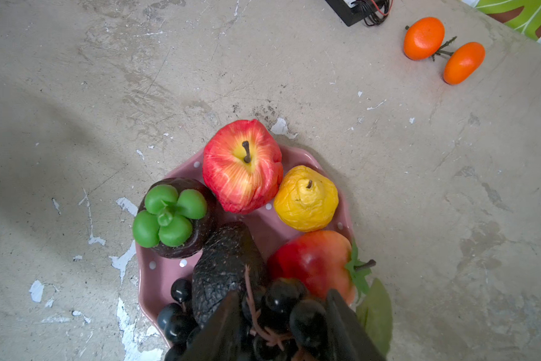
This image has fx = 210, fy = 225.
the dark avocado at x=230, y=251 horizontal offset from tool tip	39mm left
required vertical TCP shift to the apple at x=242, y=168, wrist frame	31mm up
the apple at x=242, y=168 left/right from fingers	28mm left
TCP lateral offset to the yellow lemon	19mm right
approach-axis distance from the jaw tips to the yellow lemon	75mm
forward distance from the gripper tips along the tool axis to the dark avocado at x=230, y=251	58mm
